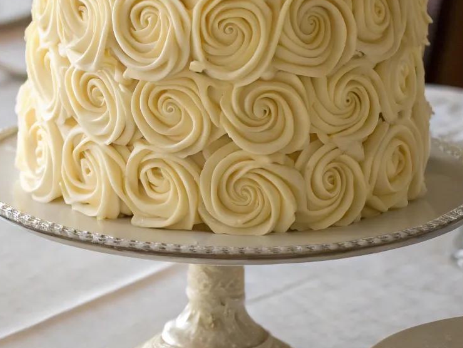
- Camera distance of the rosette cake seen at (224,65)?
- I'd say 40.4 inches.
